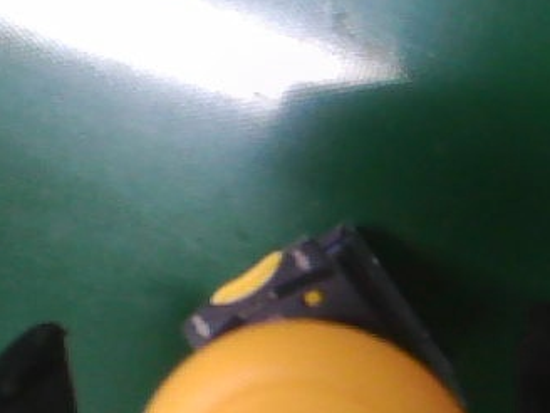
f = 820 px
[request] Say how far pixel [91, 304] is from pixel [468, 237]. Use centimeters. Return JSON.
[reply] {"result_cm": 7.4}
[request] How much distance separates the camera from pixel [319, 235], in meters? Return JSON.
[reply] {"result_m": 0.152}
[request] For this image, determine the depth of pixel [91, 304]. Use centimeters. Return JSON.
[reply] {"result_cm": 16.5}
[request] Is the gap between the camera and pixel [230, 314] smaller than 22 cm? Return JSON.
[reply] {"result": true}
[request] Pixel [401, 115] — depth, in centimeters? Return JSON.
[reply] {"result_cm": 15.4}
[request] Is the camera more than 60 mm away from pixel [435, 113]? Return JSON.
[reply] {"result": true}
